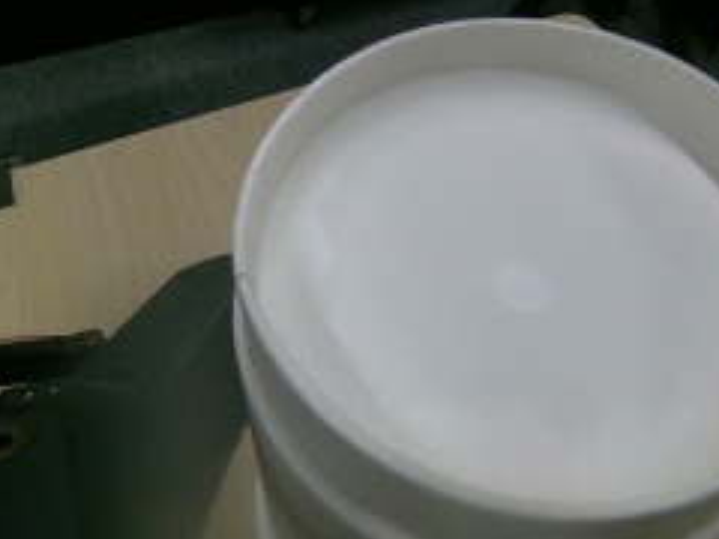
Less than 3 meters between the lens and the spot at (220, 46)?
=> yes
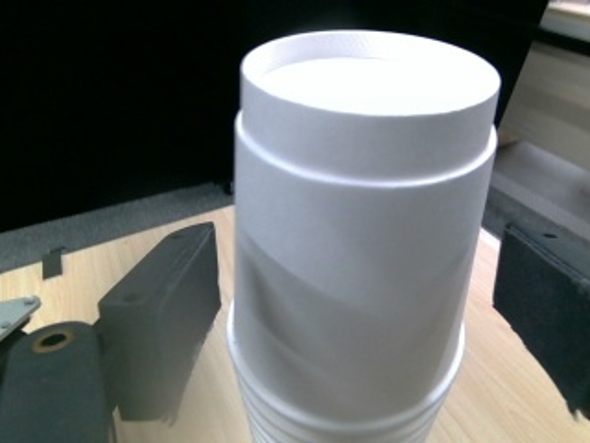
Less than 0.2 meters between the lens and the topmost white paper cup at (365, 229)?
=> yes
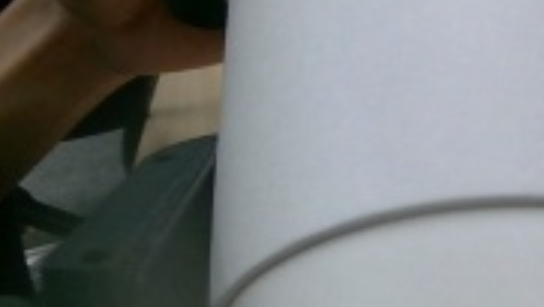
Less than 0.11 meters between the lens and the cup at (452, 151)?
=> yes
